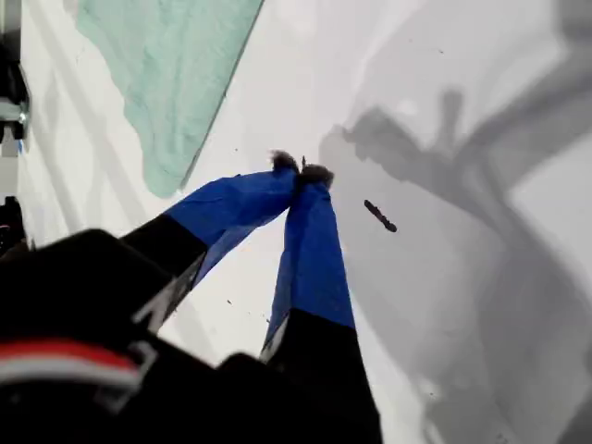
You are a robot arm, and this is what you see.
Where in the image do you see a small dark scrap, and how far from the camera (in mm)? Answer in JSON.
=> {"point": [379, 215], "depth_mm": 194}
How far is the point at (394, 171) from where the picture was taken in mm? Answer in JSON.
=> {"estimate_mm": 183}
